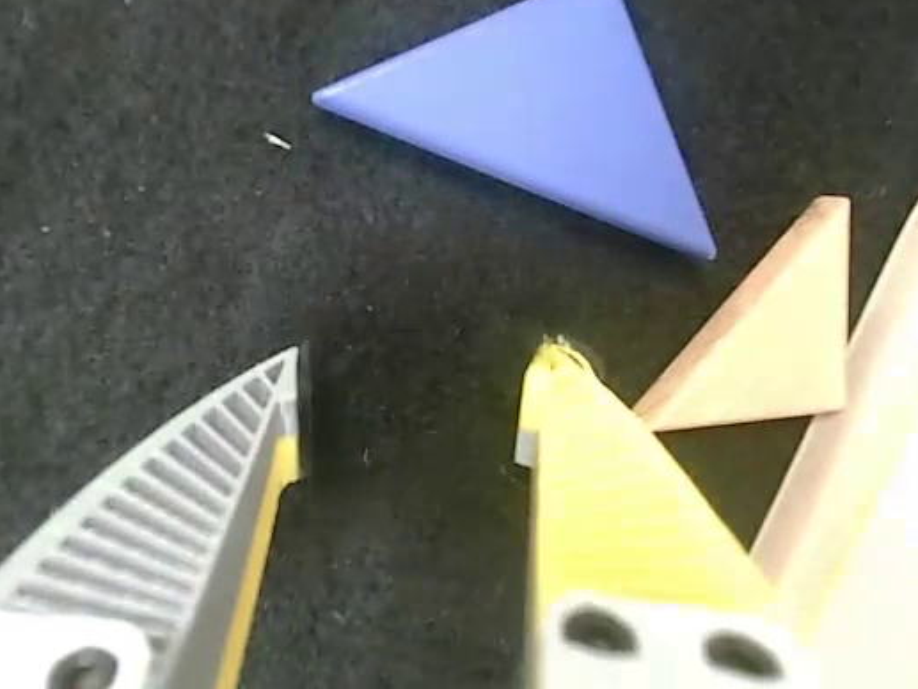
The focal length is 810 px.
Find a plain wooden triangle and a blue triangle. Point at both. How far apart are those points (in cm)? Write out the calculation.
Plain wooden triangle: at (766, 359), depth ~ 12.8 cm
Blue triangle: at (537, 95), depth ~ 11.7 cm
Offset in the image plane ~ 5.5 cm
Depth offset = 12.8 - 11.7 = 1.1 cm
Distance = sqrt(offset in the image plane**2 + depth offset**2) = sqrt(5.5**2 + 1.1**2) = 5.6 cm
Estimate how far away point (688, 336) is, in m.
0.132
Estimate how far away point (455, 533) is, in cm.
13.3
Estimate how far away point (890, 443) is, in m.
0.135
